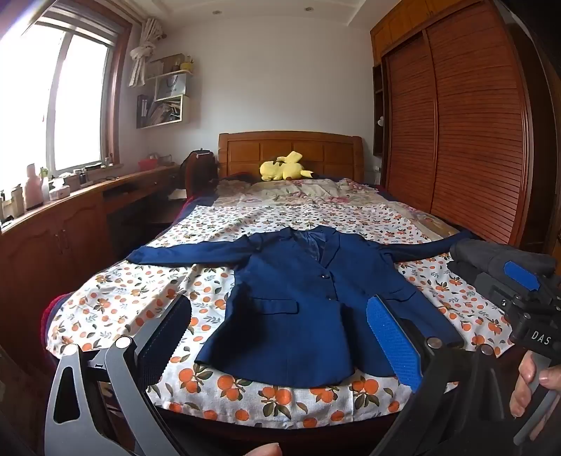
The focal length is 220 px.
**How far off is the point at [367, 216] from the point at [222, 163], in cm?**
155 cm

**Guess how far the point at [378, 82] is from the lens. (Unit: cm)**
174 cm

**Pick the nearer of the point at [260, 367] and the point at [162, 141].**
the point at [260, 367]

